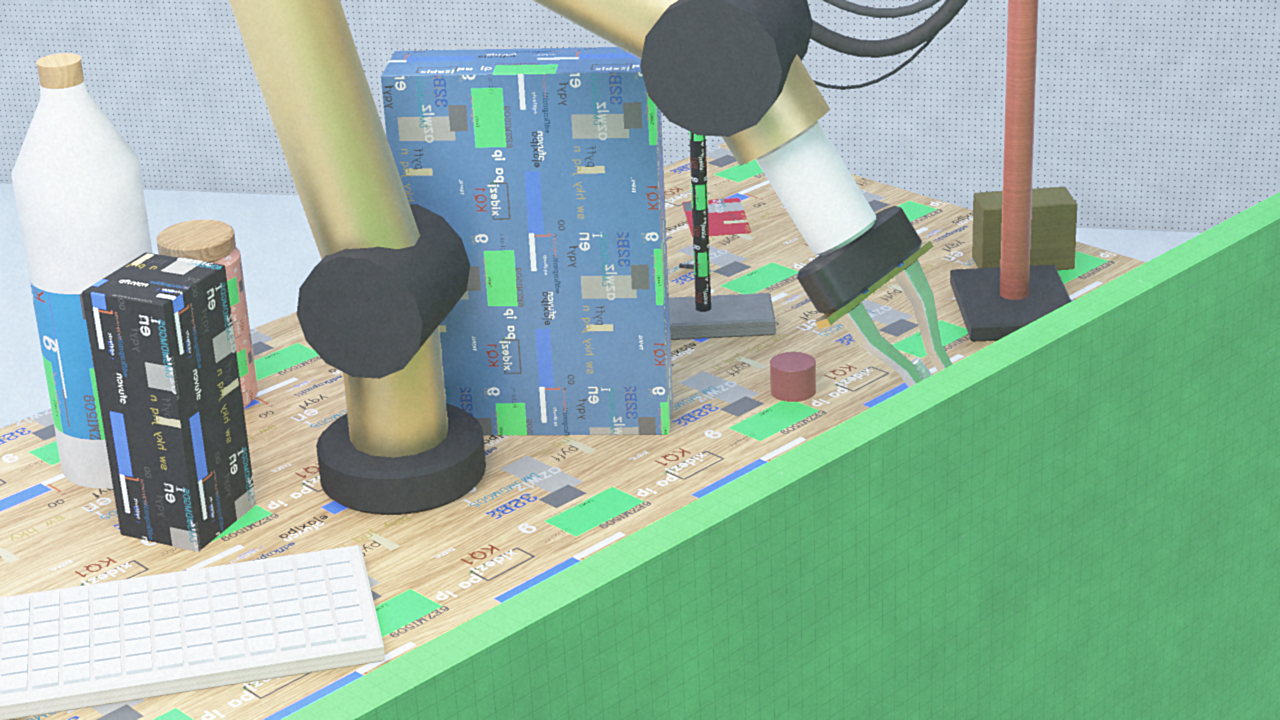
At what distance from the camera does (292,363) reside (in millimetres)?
1853

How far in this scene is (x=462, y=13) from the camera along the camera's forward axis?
4432mm

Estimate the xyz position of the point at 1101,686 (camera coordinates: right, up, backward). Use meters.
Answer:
(0.246, -0.174, -1.229)

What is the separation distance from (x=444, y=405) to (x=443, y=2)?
288.9 cm

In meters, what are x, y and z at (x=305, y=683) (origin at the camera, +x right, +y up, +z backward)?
(-0.208, -0.201, -1.431)

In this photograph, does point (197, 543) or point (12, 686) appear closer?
point (12, 686)

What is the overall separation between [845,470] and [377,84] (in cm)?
362.8

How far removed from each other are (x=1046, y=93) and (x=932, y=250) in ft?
7.670

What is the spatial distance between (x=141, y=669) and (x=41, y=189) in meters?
0.359

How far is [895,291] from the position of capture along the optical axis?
193.0 cm

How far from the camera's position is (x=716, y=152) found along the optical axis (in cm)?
224.7

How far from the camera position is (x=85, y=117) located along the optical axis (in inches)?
62.27

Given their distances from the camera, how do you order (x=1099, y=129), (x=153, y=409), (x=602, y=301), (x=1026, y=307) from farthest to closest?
(x=1099, y=129), (x=1026, y=307), (x=602, y=301), (x=153, y=409)

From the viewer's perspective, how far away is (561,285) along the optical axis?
5.463 feet

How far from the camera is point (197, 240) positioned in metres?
1.720

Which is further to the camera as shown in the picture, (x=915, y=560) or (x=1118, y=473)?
(x=1118, y=473)

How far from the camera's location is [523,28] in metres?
4.419
